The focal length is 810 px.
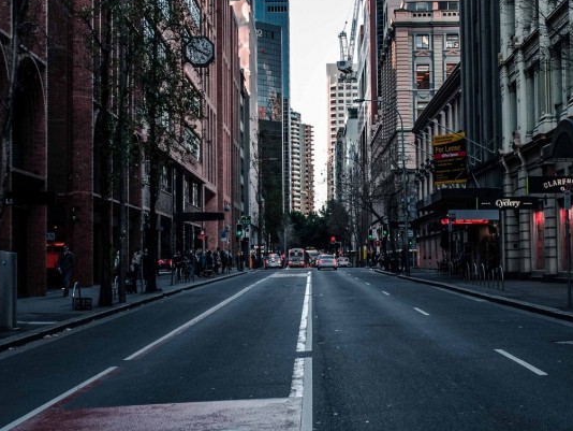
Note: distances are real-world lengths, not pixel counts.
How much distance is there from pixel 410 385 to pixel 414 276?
1541 inches

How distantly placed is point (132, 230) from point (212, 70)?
34652 mm

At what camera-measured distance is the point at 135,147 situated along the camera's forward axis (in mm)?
27419

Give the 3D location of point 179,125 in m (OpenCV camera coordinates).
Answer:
(-3.94, -3.34, 30.08)

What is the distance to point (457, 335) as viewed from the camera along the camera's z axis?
49.4ft

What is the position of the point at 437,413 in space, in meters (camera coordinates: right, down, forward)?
(1.51, 1.98, 8.09)

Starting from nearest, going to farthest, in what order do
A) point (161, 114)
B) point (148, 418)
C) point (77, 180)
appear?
point (148, 418), point (161, 114), point (77, 180)

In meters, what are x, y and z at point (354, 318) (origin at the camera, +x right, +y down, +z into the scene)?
(1.61, 2.44, 19.10)

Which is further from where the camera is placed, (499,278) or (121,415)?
(499,278)

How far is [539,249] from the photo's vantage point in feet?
126

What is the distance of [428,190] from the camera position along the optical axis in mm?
72463

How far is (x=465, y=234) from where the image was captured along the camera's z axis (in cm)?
5740

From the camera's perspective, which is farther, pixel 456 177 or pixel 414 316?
pixel 456 177

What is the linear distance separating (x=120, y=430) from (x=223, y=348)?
6048mm

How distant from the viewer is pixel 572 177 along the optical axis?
2147cm

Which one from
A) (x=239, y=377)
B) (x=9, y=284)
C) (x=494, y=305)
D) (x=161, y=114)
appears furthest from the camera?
(x=161, y=114)

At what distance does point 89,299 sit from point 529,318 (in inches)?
498

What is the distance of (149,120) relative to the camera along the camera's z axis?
28192mm

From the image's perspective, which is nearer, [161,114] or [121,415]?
[121,415]

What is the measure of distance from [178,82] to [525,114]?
18.6 m

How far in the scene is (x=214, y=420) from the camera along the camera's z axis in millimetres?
8066

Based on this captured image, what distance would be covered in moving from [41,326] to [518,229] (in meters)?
28.7

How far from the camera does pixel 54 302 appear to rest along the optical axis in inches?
1081
